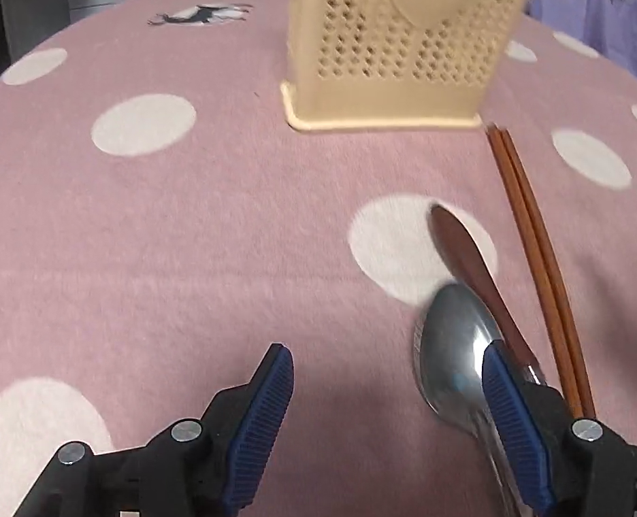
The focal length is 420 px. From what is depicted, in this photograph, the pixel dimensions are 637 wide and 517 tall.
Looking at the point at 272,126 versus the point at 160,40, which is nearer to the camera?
the point at 272,126

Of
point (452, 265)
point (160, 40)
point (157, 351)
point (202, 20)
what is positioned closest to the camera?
point (157, 351)

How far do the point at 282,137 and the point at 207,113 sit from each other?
0.183 feet

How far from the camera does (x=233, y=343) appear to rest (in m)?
0.156

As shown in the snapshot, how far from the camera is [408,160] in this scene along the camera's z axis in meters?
0.231

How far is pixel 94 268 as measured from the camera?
172mm

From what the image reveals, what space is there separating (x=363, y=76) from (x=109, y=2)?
860 mm

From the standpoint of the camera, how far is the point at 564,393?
0.145m

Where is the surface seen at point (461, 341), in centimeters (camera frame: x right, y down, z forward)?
(5.1, 3.0, 14.1)

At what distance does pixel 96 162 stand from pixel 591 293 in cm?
28.1

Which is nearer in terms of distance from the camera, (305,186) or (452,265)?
(452,265)

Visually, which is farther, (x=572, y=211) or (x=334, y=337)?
(x=572, y=211)

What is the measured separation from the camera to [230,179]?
21.2cm

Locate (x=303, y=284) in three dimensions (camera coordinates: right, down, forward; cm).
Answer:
(-0.6, 1.1, 17.5)

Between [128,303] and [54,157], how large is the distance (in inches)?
5.09

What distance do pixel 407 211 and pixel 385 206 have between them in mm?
11

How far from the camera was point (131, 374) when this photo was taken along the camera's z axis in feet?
0.472

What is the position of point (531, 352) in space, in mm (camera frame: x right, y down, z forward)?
(89, 41, 158)

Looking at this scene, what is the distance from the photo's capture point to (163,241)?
184mm

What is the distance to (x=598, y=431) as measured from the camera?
2.53 inches

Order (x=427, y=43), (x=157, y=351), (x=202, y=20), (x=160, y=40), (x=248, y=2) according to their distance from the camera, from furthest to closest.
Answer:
(x=248, y=2) → (x=202, y=20) → (x=160, y=40) → (x=427, y=43) → (x=157, y=351)

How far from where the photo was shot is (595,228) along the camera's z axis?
0.209m

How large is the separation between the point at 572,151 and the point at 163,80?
309 millimetres
